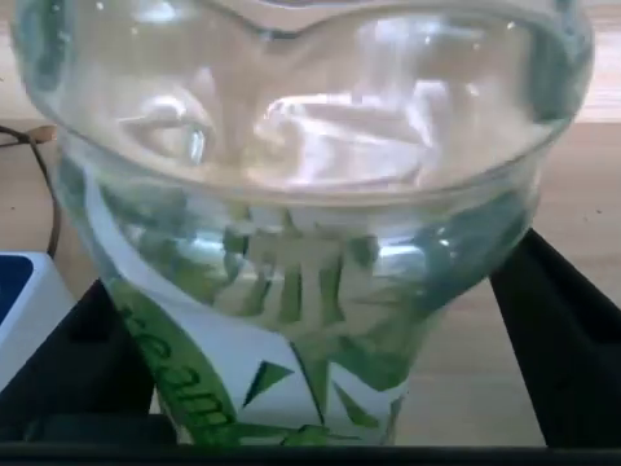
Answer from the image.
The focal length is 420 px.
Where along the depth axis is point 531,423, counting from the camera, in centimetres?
19.0 centimetres
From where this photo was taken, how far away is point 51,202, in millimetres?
336 millimetres
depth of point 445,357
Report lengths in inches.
8.6 inches
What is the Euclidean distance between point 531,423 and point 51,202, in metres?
0.359 metres
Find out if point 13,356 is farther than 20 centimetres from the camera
nope
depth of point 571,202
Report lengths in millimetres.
333 millimetres
